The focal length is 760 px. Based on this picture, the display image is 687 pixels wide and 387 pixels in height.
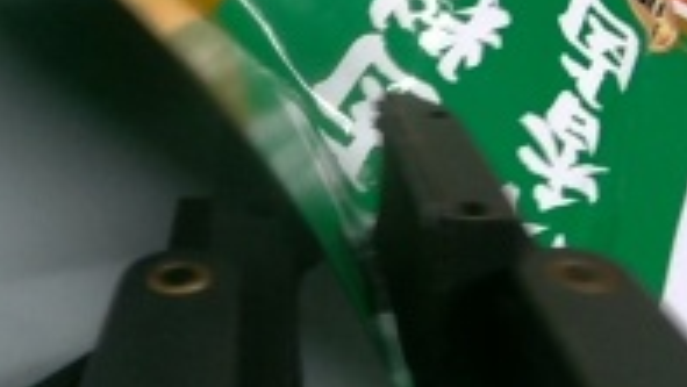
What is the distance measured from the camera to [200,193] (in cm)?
9.5

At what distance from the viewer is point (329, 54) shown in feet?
0.390

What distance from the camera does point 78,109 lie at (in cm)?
10.4

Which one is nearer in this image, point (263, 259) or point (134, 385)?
point (134, 385)

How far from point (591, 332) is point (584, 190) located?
0.086 meters

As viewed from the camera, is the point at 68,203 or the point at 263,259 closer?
the point at 263,259

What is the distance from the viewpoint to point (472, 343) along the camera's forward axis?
3.25 inches

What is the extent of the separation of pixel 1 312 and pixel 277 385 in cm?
4.2

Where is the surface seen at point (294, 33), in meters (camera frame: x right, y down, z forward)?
(-0.008, -0.025, 0.117)

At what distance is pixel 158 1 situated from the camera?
0.316ft

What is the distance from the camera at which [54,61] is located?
0.103 meters

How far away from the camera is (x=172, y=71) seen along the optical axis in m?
0.103

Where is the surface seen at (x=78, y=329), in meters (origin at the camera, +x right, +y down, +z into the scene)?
(-0.035, 0.018, 0.100)

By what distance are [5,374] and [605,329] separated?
2.76 inches

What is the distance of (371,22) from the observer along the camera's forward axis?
0.126 meters

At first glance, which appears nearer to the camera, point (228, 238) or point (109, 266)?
point (228, 238)

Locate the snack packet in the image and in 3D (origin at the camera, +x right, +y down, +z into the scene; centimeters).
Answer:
(496, 43), at (2.8, -2.8, 14.1)
